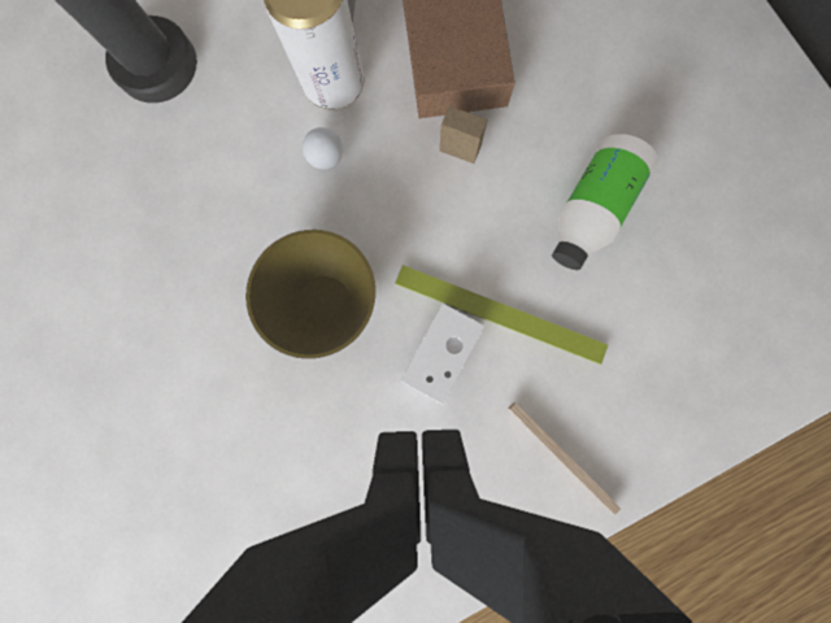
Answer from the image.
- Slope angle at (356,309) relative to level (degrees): 57°
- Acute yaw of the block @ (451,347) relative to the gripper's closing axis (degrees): 59°
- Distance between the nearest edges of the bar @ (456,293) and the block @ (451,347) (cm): 0.5 cm
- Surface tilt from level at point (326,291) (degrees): 0°
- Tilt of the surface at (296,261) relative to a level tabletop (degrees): 60°
